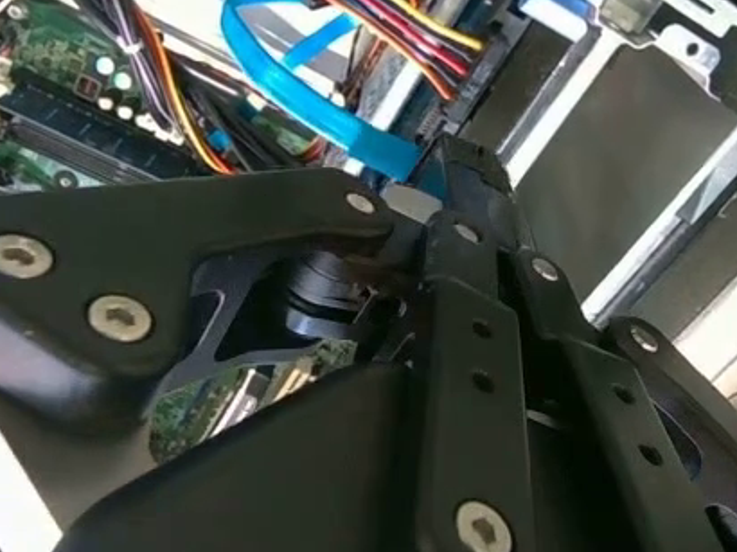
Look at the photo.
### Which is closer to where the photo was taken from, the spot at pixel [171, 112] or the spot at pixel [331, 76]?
The spot at pixel [171, 112] is nearer the lens.

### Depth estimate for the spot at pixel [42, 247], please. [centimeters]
It's 7.9 cm away.

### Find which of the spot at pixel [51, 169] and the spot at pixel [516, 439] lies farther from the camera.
It would be the spot at pixel [51, 169].

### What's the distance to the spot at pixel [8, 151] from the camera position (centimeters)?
It's roughly 35.5 cm from the lens.

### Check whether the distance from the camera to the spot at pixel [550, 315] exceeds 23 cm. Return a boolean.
False

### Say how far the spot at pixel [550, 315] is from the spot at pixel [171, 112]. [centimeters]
roughly 21.0 cm

